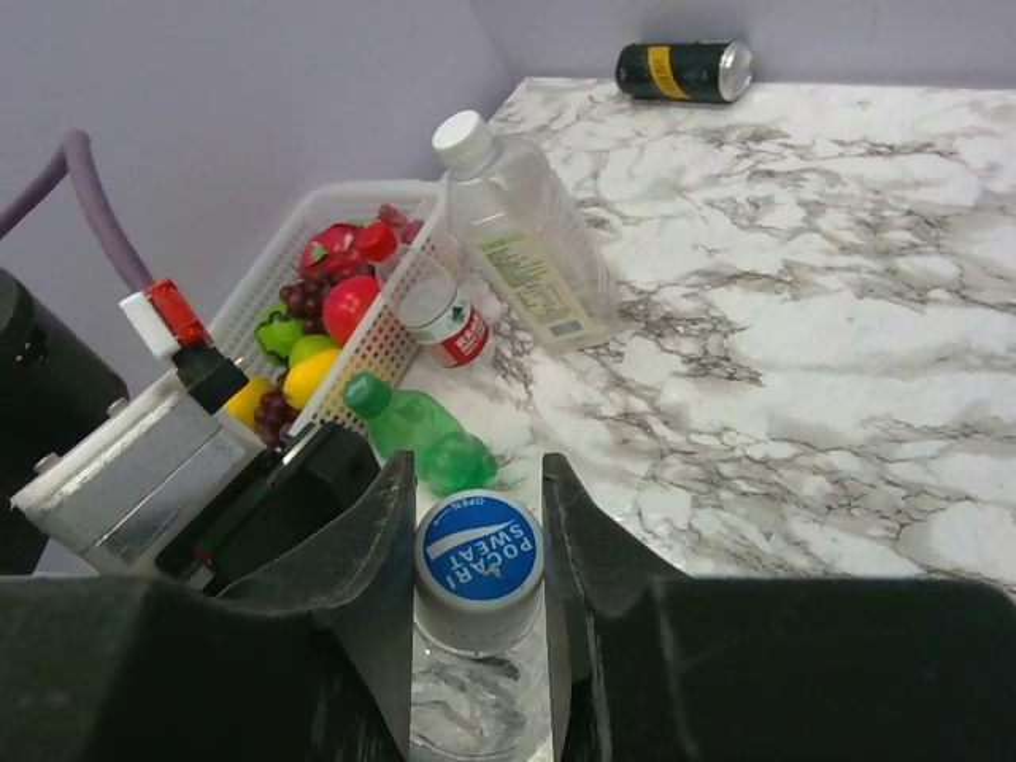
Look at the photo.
A helper must lay a rope straight from the camera to one object. Which requires the shortest rope, the Pocari Sweat bottle near 484,619 or the small green bottle near 404,419?
=> the Pocari Sweat bottle
If a torch held at the camera lights two identical objects, which ends up lit more strongly, the Pocari Sweat bottle near 484,619 or the red cap near 375,242?
=> the Pocari Sweat bottle
After applying np.flipud to the image, which would appear lower, the red cap near 375,242 or the Pocari Sweat bottle near 484,619?
=> the red cap
